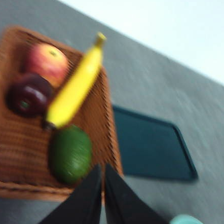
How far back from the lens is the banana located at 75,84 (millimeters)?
About 387 millimeters.
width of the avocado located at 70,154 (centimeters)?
About 6.0 centimeters.
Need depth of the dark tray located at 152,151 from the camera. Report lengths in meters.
About 0.488 meters.
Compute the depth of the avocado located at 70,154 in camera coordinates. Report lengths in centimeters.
About 29.9 centimeters.
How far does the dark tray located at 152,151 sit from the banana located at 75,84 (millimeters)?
About 223 millimeters.
